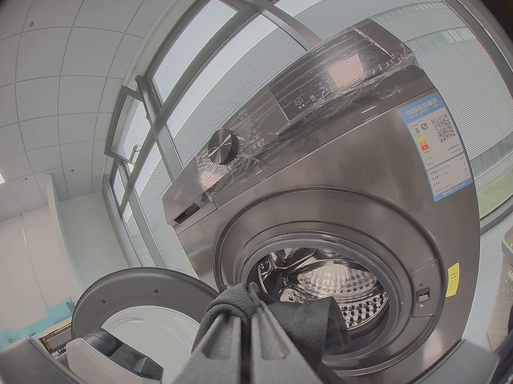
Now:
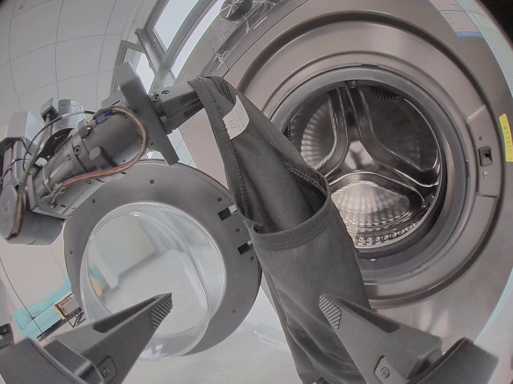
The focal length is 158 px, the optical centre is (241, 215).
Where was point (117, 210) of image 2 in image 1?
[128, 310]
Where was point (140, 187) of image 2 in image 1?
[146, 295]
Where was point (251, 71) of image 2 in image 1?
[235, 216]
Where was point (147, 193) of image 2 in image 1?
[152, 300]
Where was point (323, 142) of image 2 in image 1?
hidden
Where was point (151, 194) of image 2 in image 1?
[156, 301]
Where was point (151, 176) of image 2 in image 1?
[156, 287]
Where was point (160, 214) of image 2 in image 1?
[164, 315]
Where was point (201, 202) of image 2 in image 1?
[196, 307]
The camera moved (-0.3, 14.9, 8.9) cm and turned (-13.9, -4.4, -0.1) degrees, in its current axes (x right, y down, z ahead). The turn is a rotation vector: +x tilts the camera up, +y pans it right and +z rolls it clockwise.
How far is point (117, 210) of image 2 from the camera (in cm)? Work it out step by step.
Match in image 1: (128, 310)
Lens distortion: too large to triangulate
Depth: about 24.4 cm
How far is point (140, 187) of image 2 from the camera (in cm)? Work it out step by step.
Match in image 1: (146, 295)
Lens distortion: too large to triangulate
Depth: about 25.4 cm
